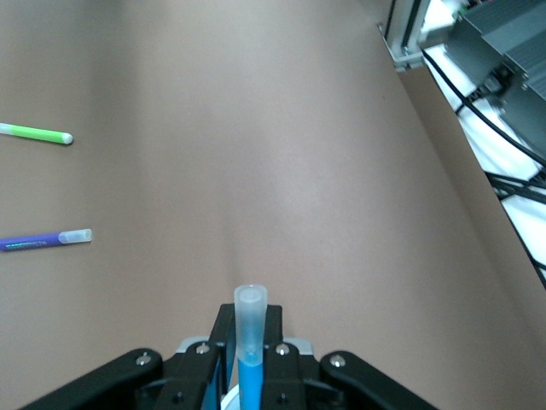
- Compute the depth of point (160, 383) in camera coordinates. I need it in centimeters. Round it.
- That's 11 centimeters.
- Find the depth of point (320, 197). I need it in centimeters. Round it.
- Around 40 centimeters.
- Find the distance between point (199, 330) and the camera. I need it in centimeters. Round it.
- Maybe 35 centimeters.
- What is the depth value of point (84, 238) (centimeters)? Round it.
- Point (84, 238) sits about 40 centimeters away.
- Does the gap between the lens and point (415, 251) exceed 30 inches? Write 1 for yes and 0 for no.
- 0
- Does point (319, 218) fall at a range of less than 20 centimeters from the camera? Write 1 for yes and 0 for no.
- 0
